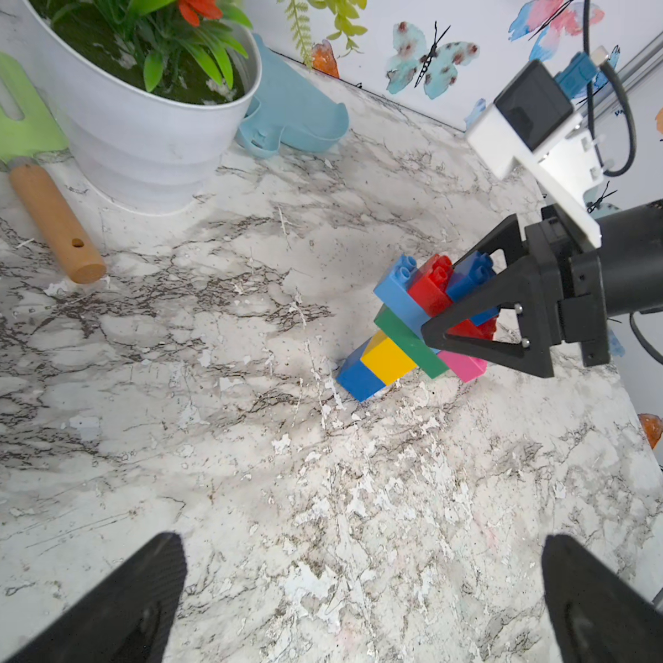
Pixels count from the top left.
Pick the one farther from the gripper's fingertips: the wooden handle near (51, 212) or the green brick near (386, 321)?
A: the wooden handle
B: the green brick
A
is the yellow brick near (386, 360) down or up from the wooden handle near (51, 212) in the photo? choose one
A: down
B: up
A
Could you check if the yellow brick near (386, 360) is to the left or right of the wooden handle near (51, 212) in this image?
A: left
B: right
B
